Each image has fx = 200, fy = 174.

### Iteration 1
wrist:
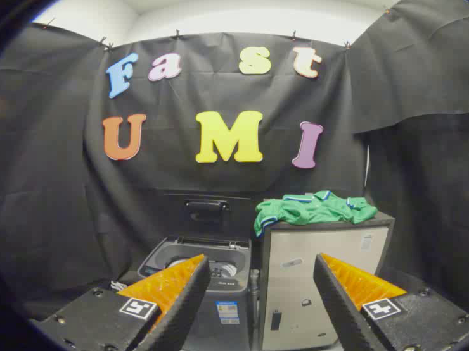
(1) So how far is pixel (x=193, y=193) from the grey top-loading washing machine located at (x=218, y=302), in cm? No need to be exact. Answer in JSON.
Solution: {"result_cm": 73}

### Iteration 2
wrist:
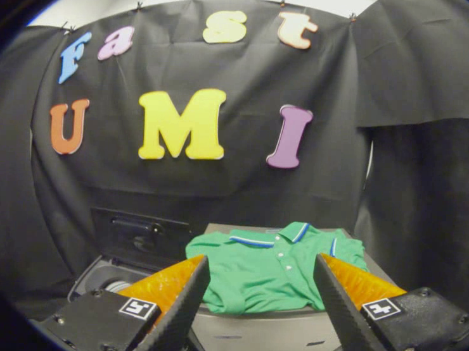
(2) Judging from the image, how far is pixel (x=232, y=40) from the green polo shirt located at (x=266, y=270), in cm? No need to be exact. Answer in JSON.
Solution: {"result_cm": 93}
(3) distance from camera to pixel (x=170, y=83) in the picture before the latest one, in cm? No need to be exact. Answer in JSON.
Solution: {"result_cm": 107}

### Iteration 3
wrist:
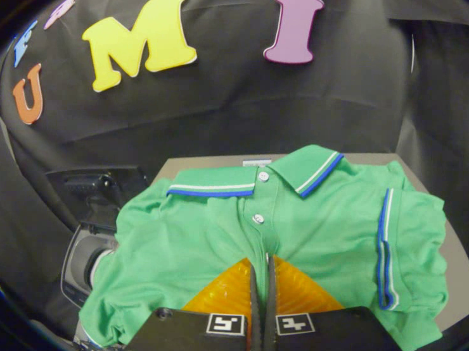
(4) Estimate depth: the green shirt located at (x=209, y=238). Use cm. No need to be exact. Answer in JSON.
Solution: {"result_cm": 16}
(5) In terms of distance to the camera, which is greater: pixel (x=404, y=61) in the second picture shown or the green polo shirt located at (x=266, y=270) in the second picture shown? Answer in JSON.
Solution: {"result": "pixel (x=404, y=61) in the second picture shown"}
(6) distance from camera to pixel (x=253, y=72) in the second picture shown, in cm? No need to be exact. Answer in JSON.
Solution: {"result_cm": 72}

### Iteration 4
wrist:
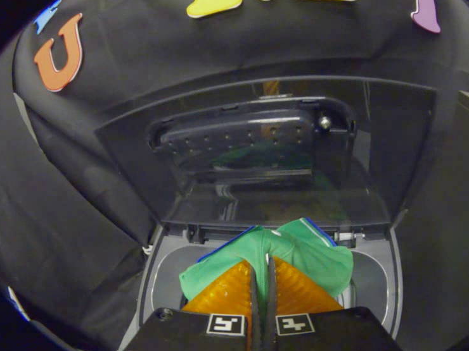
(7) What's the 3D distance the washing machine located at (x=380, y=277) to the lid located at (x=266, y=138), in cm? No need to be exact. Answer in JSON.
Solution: {"result_cm": 23}

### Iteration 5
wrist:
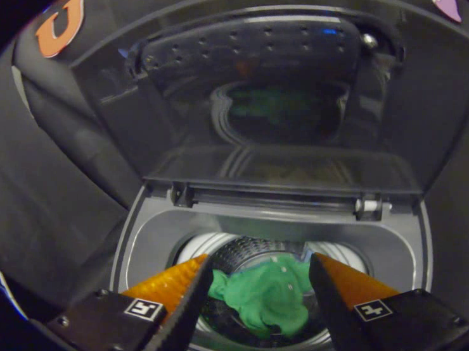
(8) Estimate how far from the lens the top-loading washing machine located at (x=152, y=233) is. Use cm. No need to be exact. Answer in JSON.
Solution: {"result_cm": 24}

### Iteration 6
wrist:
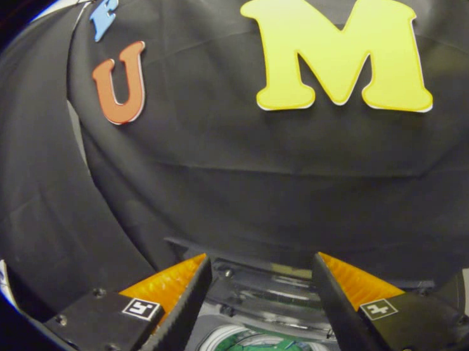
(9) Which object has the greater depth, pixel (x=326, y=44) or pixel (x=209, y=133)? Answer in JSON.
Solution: {"result": "pixel (x=209, y=133)"}
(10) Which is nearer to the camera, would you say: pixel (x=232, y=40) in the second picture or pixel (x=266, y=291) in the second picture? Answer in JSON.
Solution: {"result": "pixel (x=266, y=291) in the second picture"}
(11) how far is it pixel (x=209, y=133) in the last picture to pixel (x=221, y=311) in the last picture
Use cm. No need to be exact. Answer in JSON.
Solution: {"result_cm": 46}
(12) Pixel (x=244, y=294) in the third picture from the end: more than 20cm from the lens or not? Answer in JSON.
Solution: {"result": false}
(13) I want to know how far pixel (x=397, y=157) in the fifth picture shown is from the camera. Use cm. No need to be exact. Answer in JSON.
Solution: {"result_cm": 13}
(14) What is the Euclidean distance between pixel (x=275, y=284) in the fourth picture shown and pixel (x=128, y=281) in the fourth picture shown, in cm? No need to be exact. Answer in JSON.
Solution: {"result_cm": 130}
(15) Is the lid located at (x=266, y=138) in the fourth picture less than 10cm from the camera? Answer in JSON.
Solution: {"result": false}
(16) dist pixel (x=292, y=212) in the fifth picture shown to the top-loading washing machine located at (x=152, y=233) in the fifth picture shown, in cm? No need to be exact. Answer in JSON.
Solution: {"result_cm": 18}
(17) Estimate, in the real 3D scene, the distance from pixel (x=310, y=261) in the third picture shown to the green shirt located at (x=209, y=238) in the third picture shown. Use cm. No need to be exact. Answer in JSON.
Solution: {"result_cm": 8}
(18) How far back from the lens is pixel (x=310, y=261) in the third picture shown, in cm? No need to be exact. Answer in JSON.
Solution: {"result_cm": 13}
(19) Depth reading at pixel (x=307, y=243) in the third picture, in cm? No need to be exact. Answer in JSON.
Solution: {"result_cm": 14}
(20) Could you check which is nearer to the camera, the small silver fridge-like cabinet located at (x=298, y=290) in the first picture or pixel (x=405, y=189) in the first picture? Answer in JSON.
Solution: {"result": "small silver fridge-like cabinet located at (x=298, y=290) in the first picture"}
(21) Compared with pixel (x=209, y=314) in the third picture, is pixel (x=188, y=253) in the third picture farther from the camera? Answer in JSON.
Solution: {"result": true}
